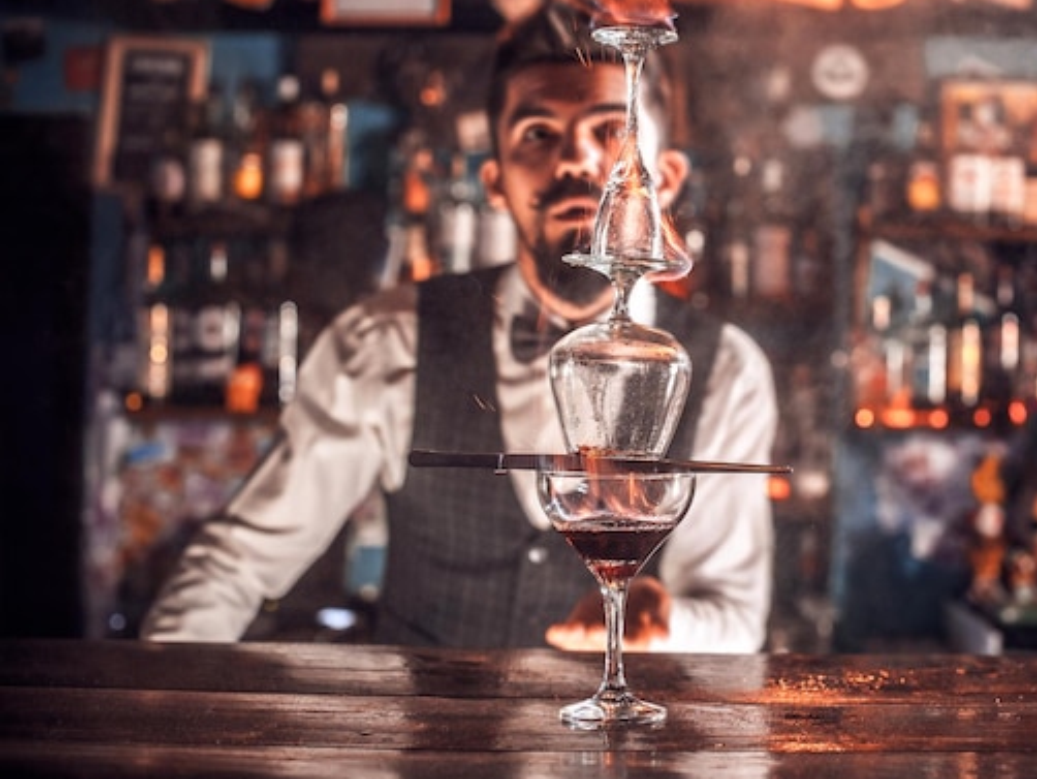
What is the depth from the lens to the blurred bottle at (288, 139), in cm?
395.7
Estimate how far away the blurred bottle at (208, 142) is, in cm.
395.1
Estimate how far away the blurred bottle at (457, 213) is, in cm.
377.0
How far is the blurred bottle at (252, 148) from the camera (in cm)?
399.4
